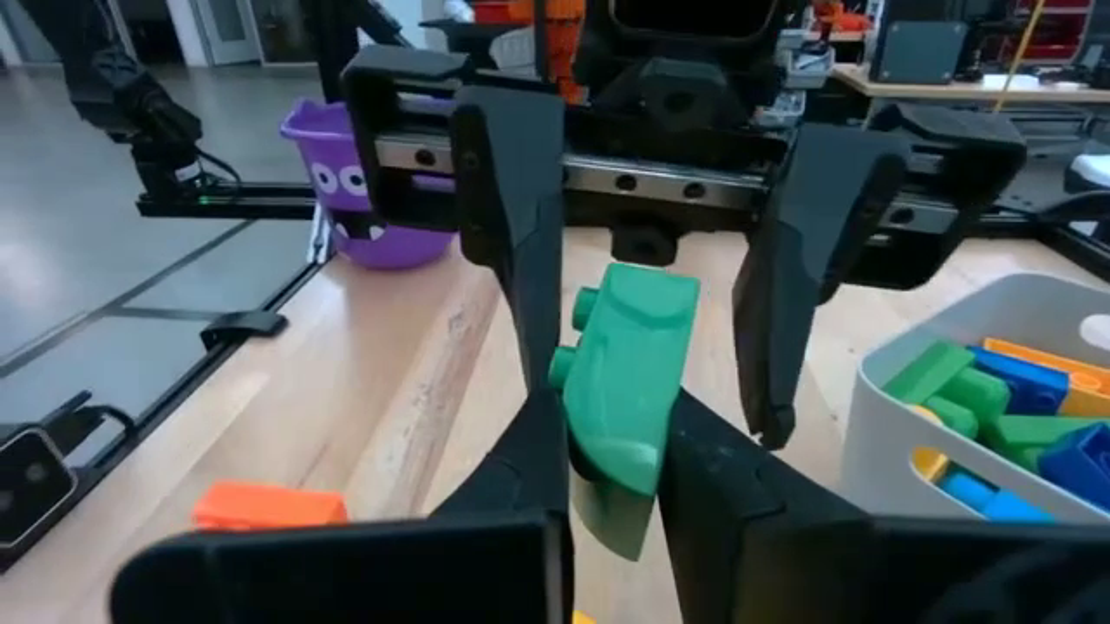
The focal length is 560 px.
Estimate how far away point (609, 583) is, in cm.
25.0
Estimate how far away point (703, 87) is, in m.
0.145
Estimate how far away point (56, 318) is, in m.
1.997
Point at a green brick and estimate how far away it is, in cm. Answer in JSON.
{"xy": [626, 403], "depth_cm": 9.0}
